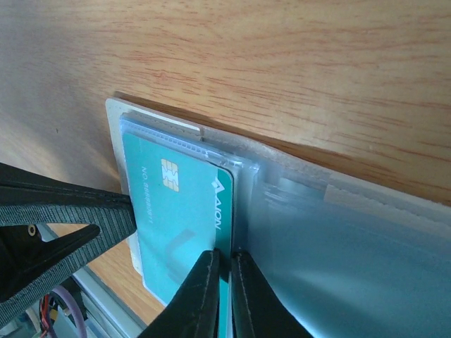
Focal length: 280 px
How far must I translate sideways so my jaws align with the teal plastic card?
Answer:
0.016 m left
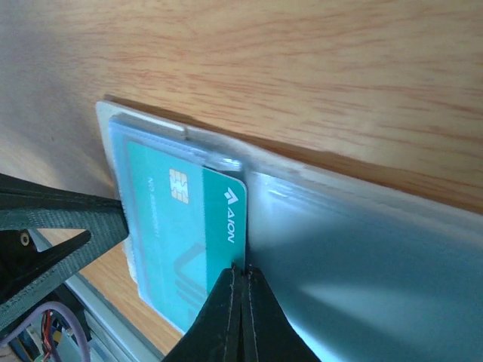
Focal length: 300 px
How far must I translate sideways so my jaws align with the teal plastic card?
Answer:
0.020 m left
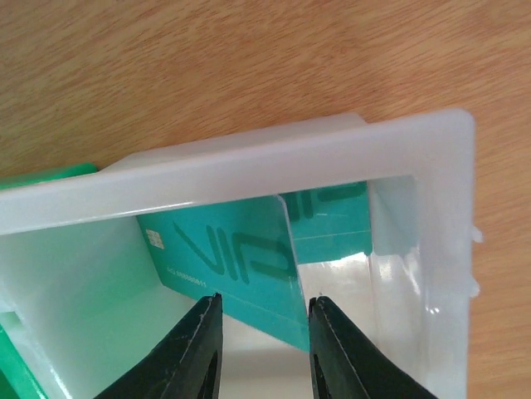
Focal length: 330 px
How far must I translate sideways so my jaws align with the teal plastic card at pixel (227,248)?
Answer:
0.011 m left
